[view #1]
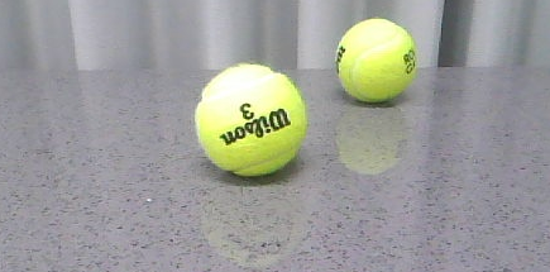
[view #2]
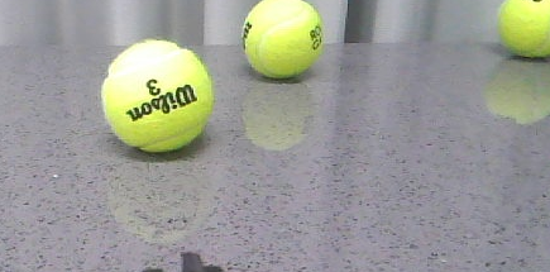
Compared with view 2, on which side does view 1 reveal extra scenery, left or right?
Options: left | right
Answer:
left
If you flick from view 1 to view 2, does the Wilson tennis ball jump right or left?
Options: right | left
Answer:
left
